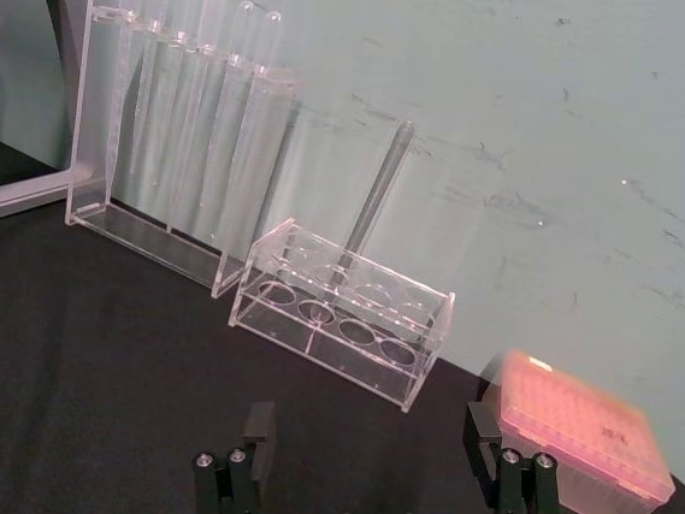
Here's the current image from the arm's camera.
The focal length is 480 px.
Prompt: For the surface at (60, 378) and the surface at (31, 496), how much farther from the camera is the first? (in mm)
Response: 59 mm

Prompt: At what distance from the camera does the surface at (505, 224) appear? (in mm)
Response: 378 mm

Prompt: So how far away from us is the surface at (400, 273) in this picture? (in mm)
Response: 417 mm

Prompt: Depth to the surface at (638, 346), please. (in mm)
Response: 380 mm

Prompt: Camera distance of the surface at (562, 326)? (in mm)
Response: 393 mm

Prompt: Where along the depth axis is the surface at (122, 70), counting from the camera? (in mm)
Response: 374 mm

